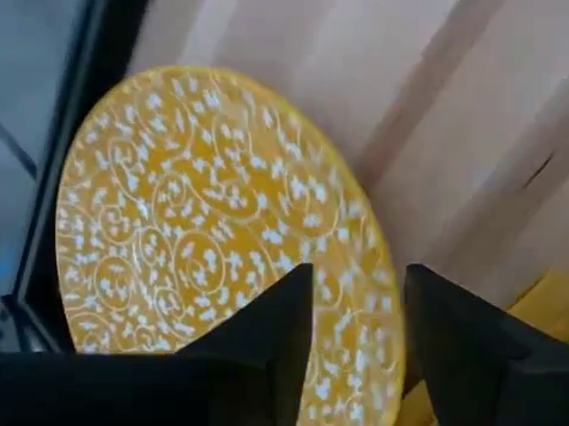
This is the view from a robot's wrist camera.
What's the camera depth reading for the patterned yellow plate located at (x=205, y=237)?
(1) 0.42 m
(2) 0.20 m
(2) 0.20 m
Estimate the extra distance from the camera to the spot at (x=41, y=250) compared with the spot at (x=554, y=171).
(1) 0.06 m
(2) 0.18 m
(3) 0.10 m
(2) 0.18 m
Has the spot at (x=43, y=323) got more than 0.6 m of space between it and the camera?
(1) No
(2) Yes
(1) No
